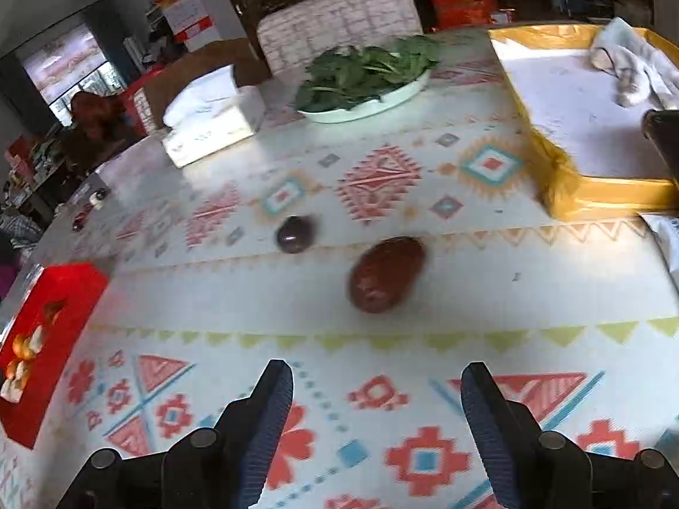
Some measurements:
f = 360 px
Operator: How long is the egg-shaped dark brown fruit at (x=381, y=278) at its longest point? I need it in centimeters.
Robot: 4.8 cm
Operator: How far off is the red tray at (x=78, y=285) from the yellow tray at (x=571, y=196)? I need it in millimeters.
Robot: 461 mm
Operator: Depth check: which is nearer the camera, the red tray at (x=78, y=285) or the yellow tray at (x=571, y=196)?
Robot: the yellow tray
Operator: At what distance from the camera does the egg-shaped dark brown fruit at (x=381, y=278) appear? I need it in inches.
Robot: 7.4 in
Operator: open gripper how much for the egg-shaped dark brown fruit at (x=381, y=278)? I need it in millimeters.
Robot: 32 mm
